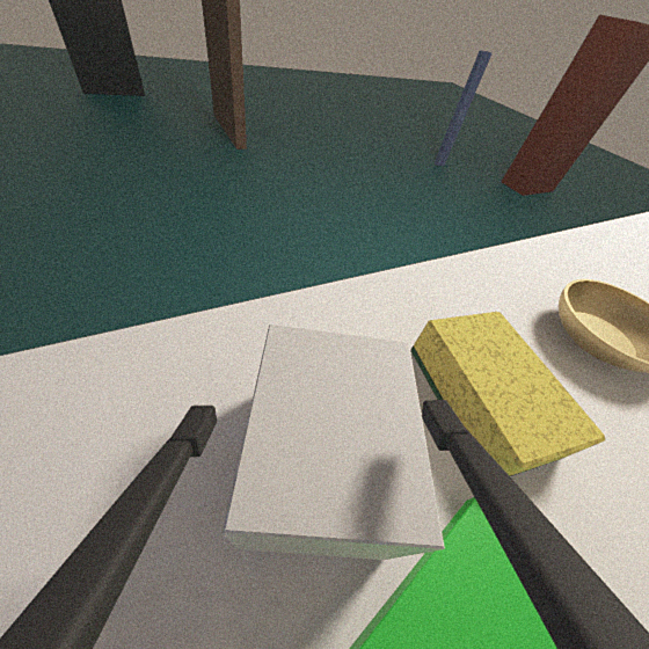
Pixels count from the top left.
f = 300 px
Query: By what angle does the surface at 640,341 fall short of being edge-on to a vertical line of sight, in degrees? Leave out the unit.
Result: 50
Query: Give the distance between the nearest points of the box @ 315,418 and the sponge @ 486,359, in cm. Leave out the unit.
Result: 4.7
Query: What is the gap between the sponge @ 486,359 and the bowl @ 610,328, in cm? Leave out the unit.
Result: 7.5
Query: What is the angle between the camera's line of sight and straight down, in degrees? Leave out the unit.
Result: 41
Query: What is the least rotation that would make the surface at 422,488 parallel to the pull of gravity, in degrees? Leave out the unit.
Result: 90
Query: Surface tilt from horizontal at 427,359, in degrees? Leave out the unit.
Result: 89
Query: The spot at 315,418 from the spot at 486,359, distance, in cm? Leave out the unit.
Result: 13.6
